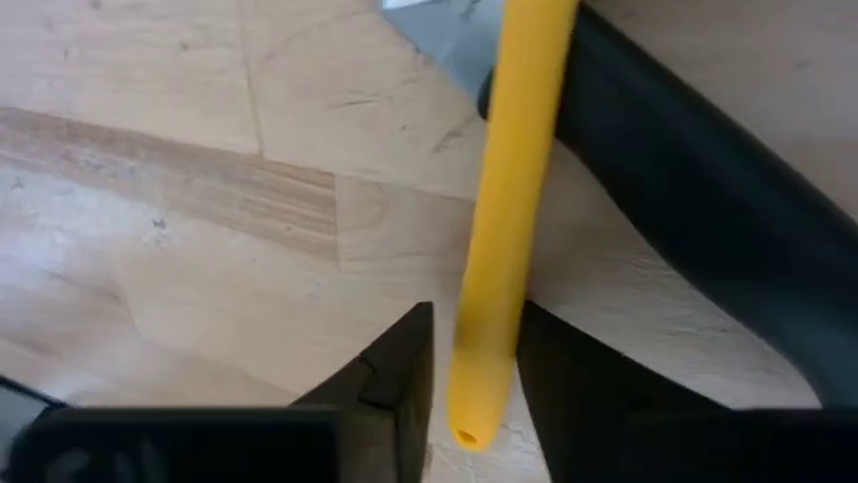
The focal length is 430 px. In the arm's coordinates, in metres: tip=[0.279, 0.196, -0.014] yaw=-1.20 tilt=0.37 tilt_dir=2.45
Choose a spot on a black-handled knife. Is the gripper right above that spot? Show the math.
Black-handled knife: at (748, 232)
Going straight down, the gripper lands at: (472, 315)
Gap right in the picture ≈ 0.044 m
Gap up in the picture ≈ 0.041 m
Picture right, in the arm's axes = (cos(yaw), sin(yaw)) = (cos(-1.20), sin(-1.20)) = (0.362, -0.932)
Picture up, in the arm's axes = (-sin(yaw), cos(yaw)) = (0.932, 0.362)
Move = gap right × picture right + gap up × picture up = 0.044 × (0.362, -0.932) + 0.041 × (0.932, 0.362) = (0.054, -0.026) m
Target = tip + move = (0.279, 0.196) + (0.054, -0.026) = (0.333, 0.170) m
Distance to move = √(0.054² + (-0.026)²) = 0.060 m
Lined up (within 0.02 m)? 0.060 ≥ 0.02, so no
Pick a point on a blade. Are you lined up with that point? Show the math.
Blade: at (451, 27)
Going straight down, the gripper lands at: (472, 315)
Gap right in the picture ≈ -0.004 m
Gap up in the picture ≈ 0.066 m
Picture right, in the arm's axes = (cos(yaw), sin(yaw)) = (cos(-1.20), sin(-1.20)) = (0.362, -0.932)
Picture up, in the arm's axes = (-sin(yaw), cos(yaw)) = (0.932, 0.362)
Move = gap right × picture right + gap up × picture up = -0.004 × (0.362, -0.932) + 0.066 × (0.932, 0.362) = (0.060, 0.028) m
Target = tip + move = (0.279, 0.196) + (0.060, 0.028) = (0.339, 0.224) m
Distance to move = √(0.060² + 0.028²) = 0.066 m
Lined up (within 0.02 m)? 0.066 ≥ 0.02, so no
